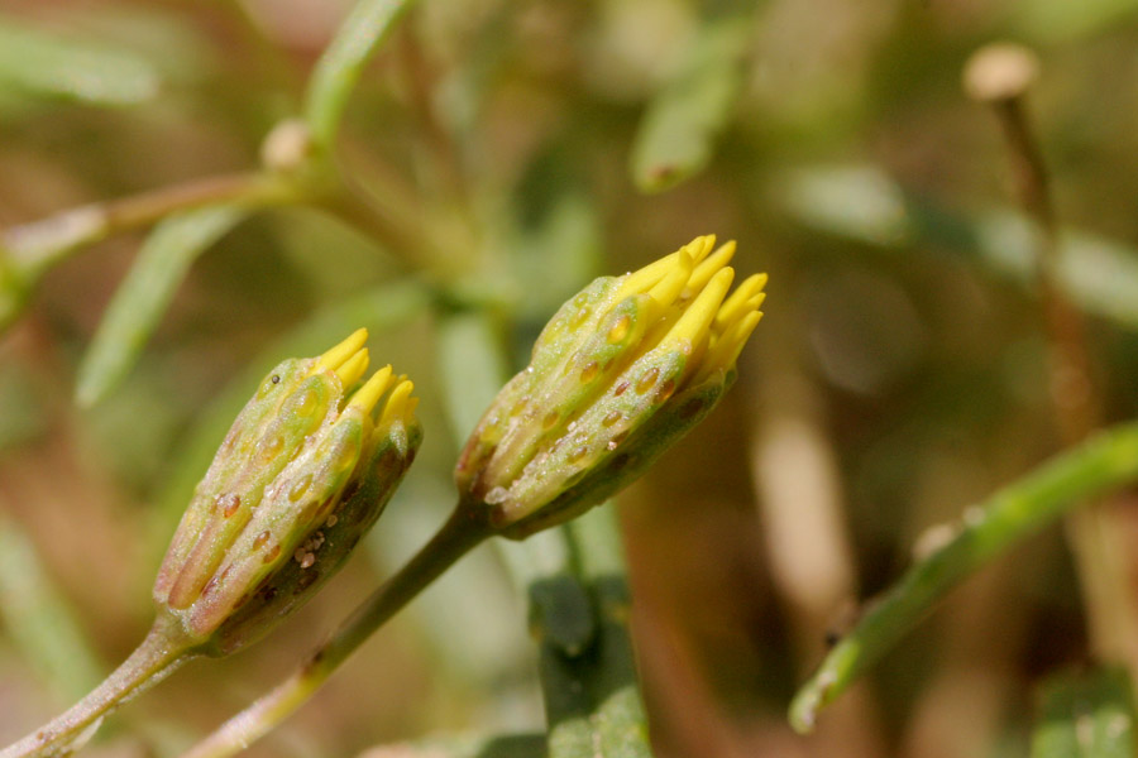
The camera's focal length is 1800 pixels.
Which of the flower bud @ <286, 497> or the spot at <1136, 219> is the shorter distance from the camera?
The flower bud @ <286, 497>.
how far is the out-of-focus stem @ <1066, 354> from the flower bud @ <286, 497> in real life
3.1 cm.
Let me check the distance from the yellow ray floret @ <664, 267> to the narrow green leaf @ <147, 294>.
2.2 cm.
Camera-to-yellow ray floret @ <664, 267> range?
4.6 cm.
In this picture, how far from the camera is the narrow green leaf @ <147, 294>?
6.0 cm.
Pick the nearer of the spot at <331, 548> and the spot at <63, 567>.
The spot at <331, 548>.
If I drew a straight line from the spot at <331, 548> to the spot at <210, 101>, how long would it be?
3.6 cm.
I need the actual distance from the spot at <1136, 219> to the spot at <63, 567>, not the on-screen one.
4.9 cm.
